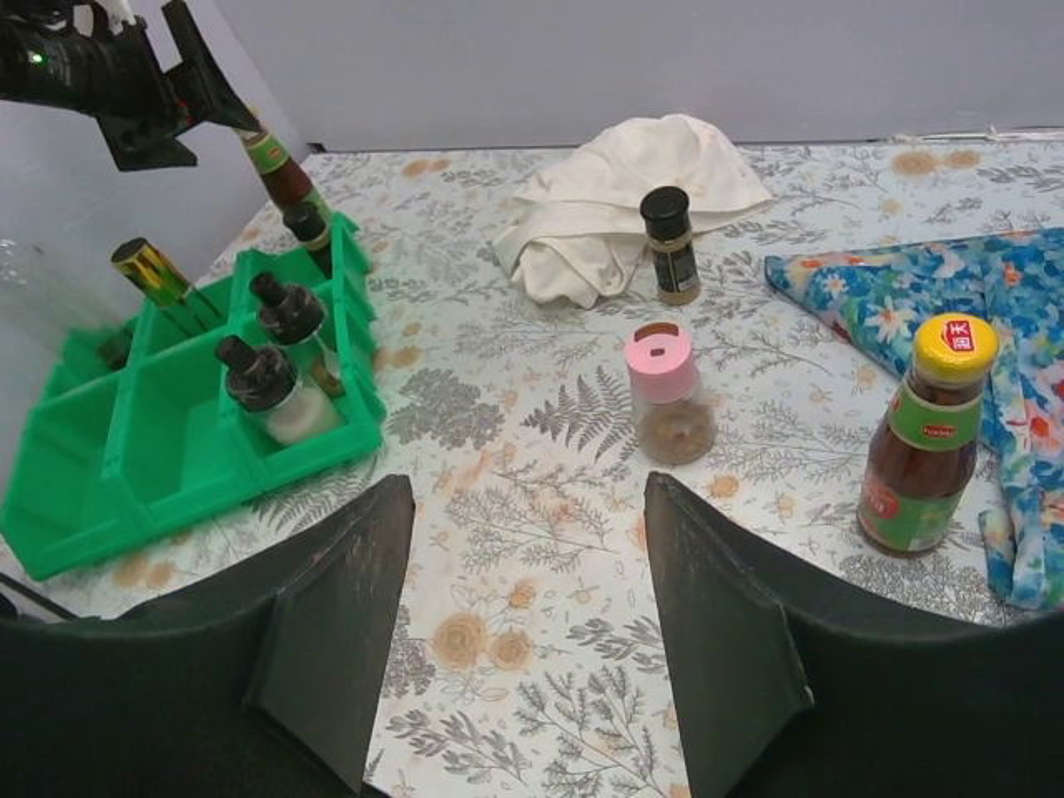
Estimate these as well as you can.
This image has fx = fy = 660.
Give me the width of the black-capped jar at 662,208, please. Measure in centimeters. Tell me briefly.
About 3.5 centimetres.

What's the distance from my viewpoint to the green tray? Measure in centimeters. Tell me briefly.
The depth is 62.2 centimetres.

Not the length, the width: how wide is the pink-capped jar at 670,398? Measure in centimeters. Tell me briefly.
Best guess: 5.0 centimetres.

